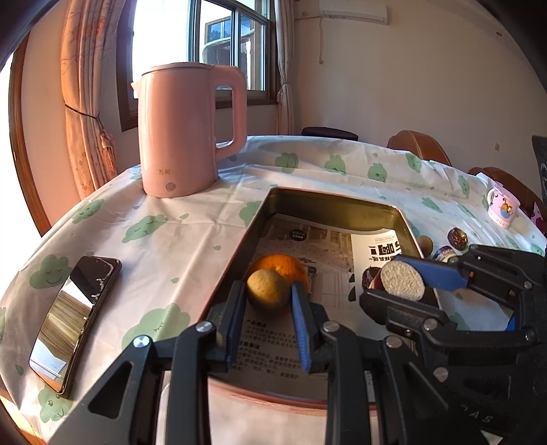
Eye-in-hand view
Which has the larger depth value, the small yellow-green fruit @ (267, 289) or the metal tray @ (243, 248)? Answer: I'd go with the metal tray.
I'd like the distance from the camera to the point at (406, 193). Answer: The camera is 344 millimeters from the point at (406, 193).
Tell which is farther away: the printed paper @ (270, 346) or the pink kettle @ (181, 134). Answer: The pink kettle is farther.
